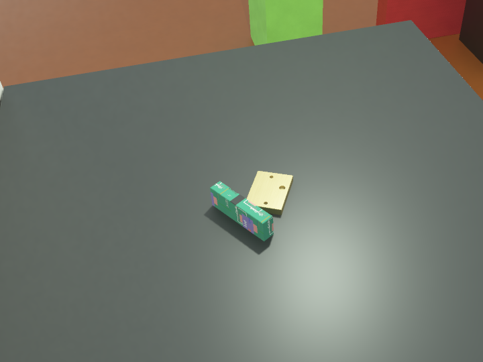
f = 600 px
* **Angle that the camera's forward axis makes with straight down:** 48 degrees
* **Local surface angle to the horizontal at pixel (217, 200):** 90 degrees
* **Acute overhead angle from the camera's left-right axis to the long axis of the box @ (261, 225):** 46 degrees
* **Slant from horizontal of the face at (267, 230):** 90 degrees
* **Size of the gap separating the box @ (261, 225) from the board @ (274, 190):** 8 mm
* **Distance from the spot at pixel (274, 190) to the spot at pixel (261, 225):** 108 mm
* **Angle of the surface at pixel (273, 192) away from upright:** 90 degrees
